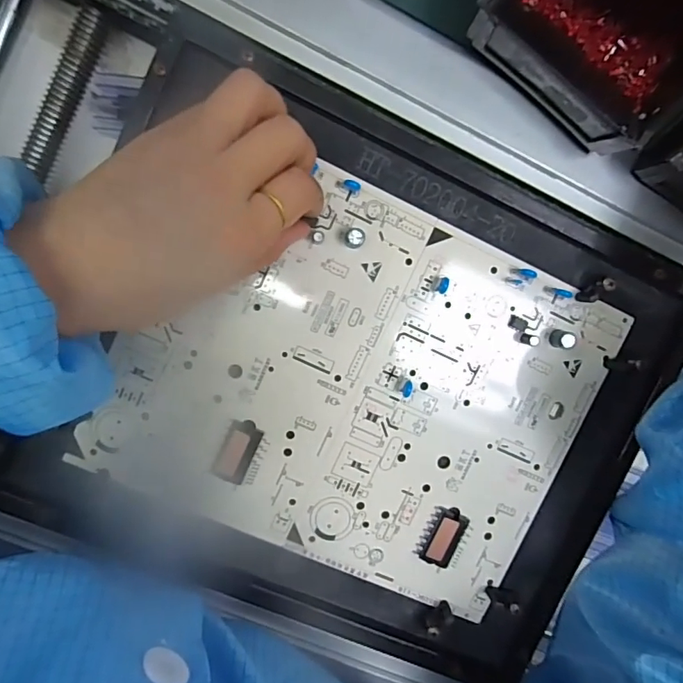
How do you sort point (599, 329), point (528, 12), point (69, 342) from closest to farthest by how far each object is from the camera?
point (69, 342)
point (528, 12)
point (599, 329)

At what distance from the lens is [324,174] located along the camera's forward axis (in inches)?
10.45

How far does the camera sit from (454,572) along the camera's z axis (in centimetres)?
30.1

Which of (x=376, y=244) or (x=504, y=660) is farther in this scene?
(x=504, y=660)

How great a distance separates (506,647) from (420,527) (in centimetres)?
9.4

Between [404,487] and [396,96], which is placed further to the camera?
[404,487]

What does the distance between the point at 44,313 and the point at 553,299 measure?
251 mm

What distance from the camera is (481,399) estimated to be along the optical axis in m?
0.29

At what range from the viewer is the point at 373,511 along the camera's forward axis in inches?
11.56

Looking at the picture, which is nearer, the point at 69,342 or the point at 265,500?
the point at 69,342

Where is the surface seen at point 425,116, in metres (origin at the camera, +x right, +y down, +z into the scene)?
(0.045, -0.120, 0.264)

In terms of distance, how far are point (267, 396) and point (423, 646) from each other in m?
0.18

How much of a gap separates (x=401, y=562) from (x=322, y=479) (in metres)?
0.07

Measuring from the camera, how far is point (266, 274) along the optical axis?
0.889ft

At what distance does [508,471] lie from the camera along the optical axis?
29.6cm

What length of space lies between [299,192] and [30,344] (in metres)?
0.12

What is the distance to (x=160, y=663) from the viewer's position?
19.9 centimetres

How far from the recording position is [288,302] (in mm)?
274

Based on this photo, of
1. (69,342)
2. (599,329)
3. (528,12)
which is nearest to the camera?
(69,342)

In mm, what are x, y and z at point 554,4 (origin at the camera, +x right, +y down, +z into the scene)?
(108, -172, 250)

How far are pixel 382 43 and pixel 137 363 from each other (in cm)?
21.4

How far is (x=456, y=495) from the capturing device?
29.5cm

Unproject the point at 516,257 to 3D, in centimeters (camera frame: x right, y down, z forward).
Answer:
(9.9, -4.7, 27.9)
